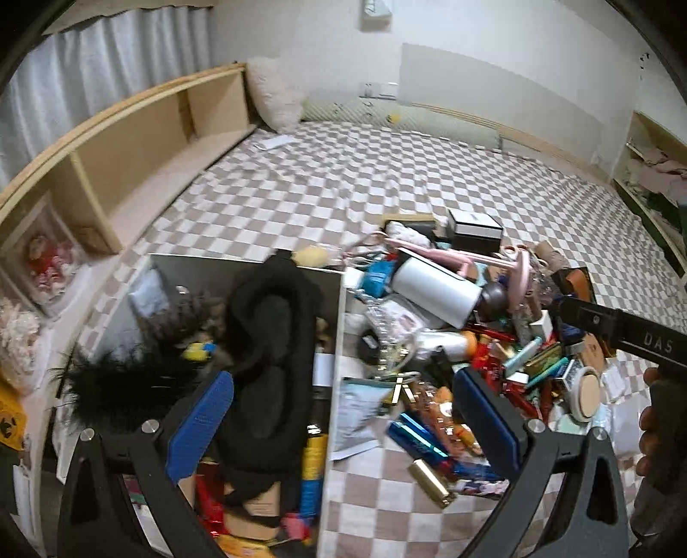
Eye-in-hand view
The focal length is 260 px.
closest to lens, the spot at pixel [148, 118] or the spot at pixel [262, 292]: the spot at pixel [262, 292]
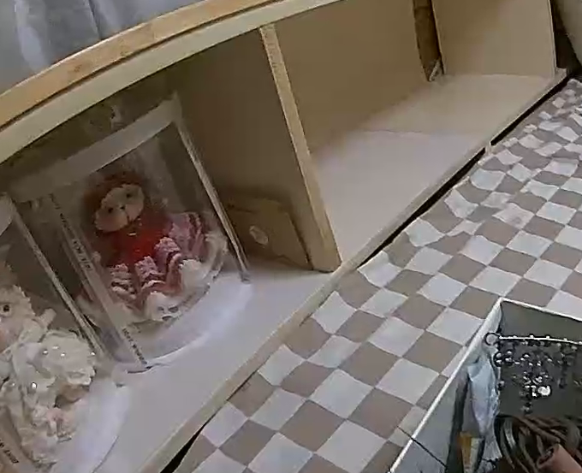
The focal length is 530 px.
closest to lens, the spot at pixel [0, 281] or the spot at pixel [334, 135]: the spot at pixel [0, 281]
